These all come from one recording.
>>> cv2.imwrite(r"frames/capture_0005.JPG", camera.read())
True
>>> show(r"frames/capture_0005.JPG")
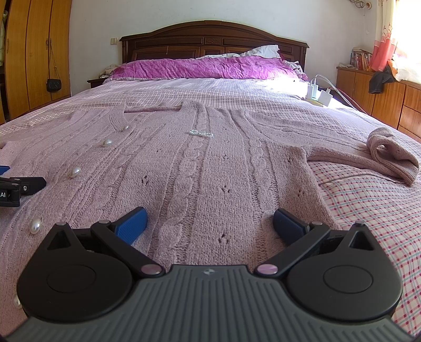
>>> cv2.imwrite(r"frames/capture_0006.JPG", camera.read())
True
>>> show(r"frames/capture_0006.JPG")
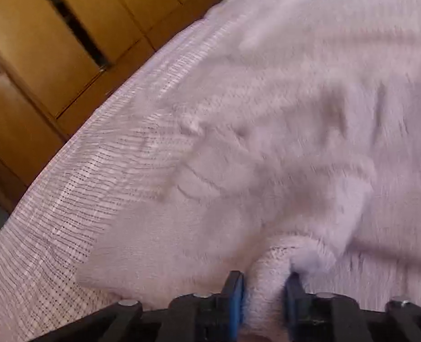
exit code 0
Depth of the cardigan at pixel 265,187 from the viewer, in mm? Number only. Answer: 201
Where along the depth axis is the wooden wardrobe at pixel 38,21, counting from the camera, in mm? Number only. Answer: 1557
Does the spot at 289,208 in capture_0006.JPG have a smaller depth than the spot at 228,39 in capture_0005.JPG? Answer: yes
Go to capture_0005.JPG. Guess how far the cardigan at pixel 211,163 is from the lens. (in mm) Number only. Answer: 191
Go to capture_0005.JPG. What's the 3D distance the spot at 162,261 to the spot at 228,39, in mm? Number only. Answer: 2218
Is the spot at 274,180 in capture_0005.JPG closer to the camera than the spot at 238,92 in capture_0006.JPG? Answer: yes
